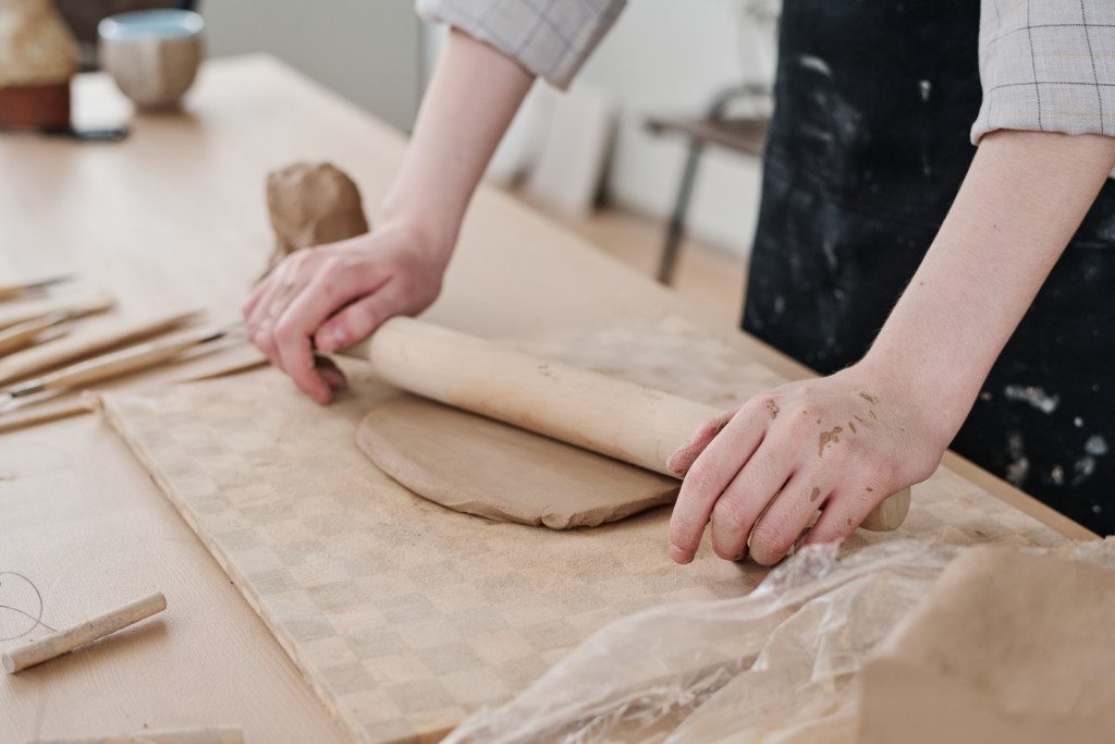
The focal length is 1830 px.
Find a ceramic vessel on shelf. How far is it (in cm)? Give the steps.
Position in the image: (151, 53)
Endpoints: (100, 45), (199, 62)
Size in the image = sqrt((199 - 100)^2 + (62 - 45)^2) = 100 px
Physical size ≈ 9.4 cm
Depth = focal length * physical size / size in the image = 1830 * 9.4 / 100 = 172.0 cm
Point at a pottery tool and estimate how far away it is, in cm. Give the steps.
Position in the image: (555, 398)
Endpoints: (372, 339), (908, 509)
Size in the image = sqrt((908 - 372)^2 + (509 - 339)^2) = 562 px
Physical size ≈ 31.8 cm
Depth = focal length * physical size / size in the image = 1830 * 31.8 / 562 = 103.5 cm
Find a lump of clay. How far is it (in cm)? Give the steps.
Position in the image: (503, 468)
Endpoints: (358, 433), (670, 502)
Size in the image = sqrt((670 - 358)^2 + (502 - 433)^2) = 320 px
Physical size ≈ 17.6 cm
Depth = focal length * physical size / size in the image = 1830 * 17.6 / 320 = 100.7 cm
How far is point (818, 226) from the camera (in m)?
1.242
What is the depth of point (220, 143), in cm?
164.6
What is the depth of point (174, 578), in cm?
92.6
